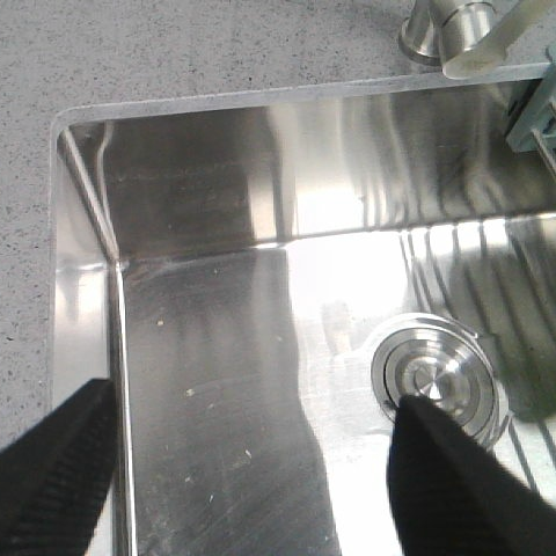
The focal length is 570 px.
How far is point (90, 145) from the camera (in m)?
0.41
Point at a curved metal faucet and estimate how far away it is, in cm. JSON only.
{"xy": [454, 35], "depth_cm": 38.0}
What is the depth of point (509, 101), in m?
0.46
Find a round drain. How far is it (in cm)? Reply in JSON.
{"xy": [429, 356], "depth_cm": 53.0}
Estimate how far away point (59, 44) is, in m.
0.43
